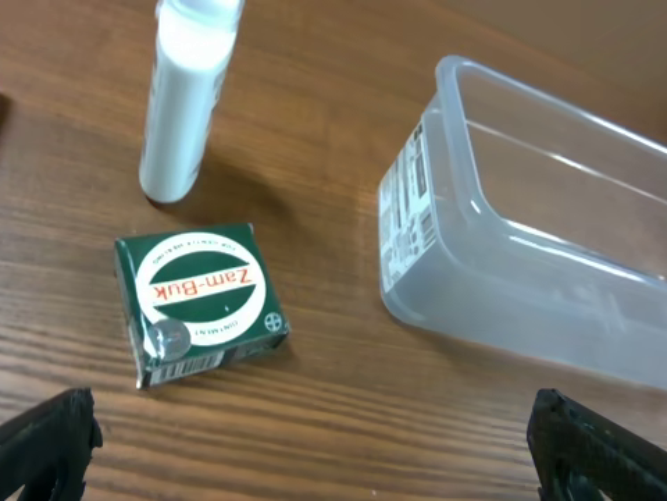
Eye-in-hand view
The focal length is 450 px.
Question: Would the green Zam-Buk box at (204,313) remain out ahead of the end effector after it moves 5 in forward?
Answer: No.

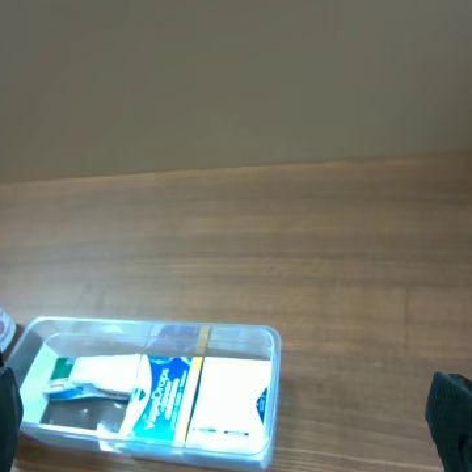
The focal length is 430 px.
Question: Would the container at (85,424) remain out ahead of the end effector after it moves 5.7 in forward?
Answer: Yes.

